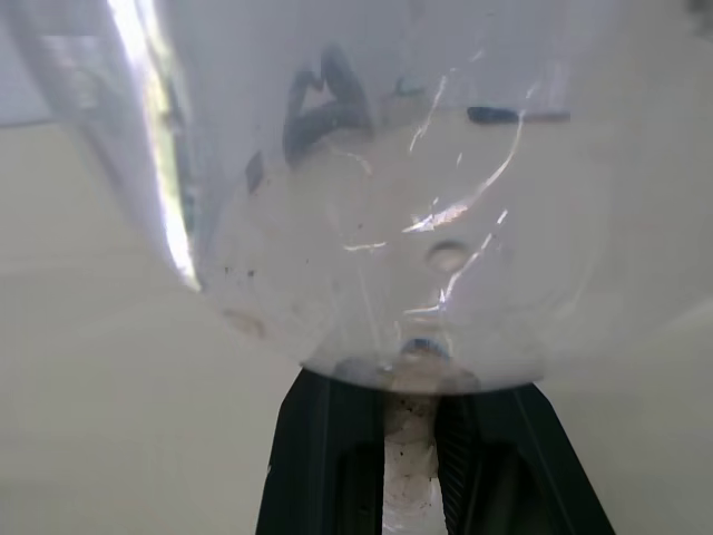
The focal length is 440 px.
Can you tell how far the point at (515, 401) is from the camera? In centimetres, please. 6.5 centimetres.
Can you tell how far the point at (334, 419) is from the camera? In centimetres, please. 6.1 centimetres.
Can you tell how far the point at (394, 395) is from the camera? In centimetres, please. 7.1 centimetres.
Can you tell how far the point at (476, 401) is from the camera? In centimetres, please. 6.5 centimetres.
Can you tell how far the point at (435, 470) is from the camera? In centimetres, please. 8.1 centimetres.
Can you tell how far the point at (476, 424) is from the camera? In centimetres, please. 6.3 centimetres.
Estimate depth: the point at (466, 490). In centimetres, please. 6.7 centimetres.
